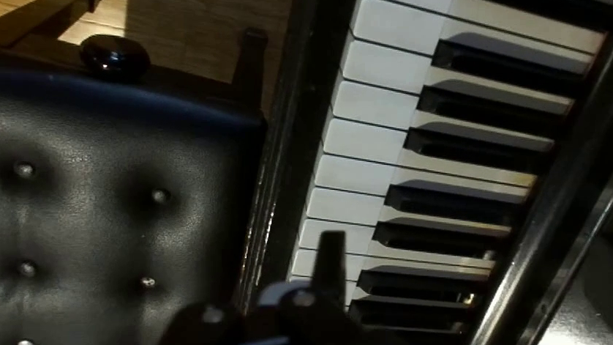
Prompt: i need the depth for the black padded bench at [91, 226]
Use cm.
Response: About 67.5 cm.

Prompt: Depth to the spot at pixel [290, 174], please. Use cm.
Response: The camera is 35.6 cm from the spot at pixel [290, 174].

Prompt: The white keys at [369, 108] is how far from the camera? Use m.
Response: Roughly 0.313 m.

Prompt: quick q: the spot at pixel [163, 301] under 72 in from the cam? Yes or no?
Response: Yes

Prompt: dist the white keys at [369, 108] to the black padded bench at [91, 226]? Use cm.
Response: Just about 47.7 cm.

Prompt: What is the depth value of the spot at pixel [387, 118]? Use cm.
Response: Roughly 31.6 cm from the viewpoint.

